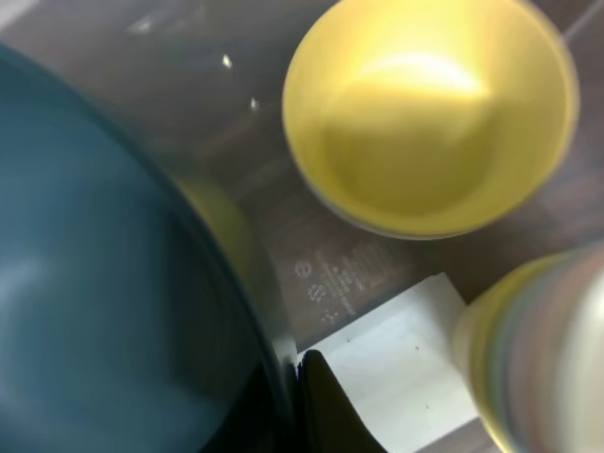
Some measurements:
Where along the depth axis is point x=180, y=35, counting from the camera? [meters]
It's roughly 0.278 m from the lens.
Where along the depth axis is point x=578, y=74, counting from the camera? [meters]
It's roughly 0.240 m from the lens.
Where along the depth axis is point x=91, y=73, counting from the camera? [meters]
It's roughly 0.284 m from the lens.
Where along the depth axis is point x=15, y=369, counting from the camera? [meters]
It's roughly 0.132 m from the lens.
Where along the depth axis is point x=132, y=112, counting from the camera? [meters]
It's roughly 0.270 m from the lens.
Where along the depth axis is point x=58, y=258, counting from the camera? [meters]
It's roughly 0.129 m from the lens.
